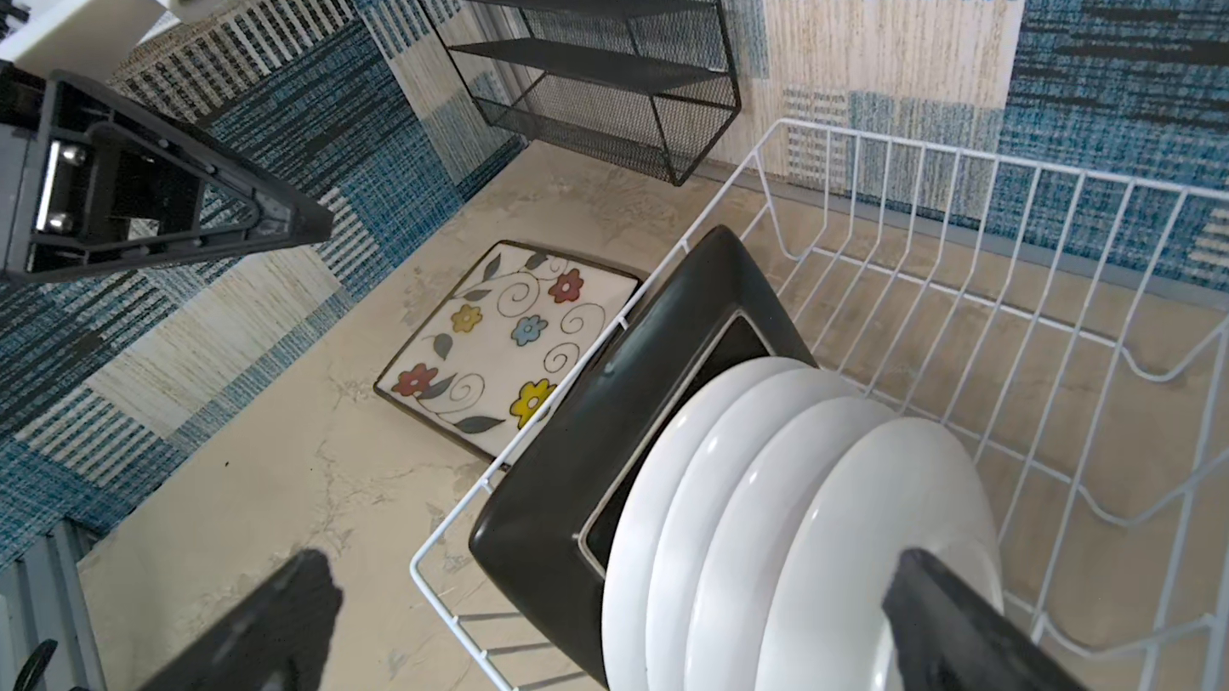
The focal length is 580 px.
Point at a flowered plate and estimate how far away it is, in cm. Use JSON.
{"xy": [482, 363], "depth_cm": 56.7}
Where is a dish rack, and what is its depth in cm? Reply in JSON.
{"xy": [970, 274], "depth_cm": 49.5}
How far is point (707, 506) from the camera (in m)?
0.247
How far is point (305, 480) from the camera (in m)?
0.561
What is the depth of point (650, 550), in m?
0.250
